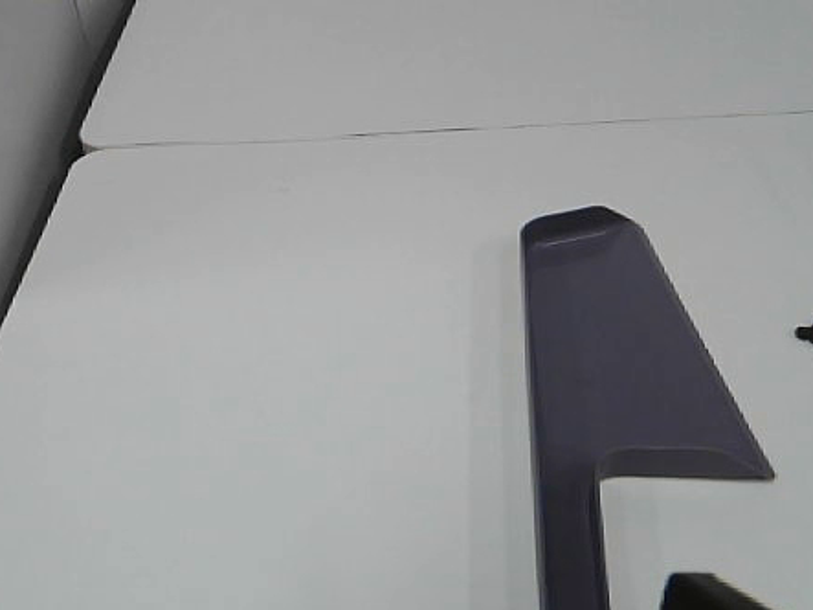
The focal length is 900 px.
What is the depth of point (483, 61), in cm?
76.3
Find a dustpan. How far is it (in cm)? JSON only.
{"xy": [621, 368], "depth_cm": 51.2}
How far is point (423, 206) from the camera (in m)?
0.63
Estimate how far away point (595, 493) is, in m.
0.44
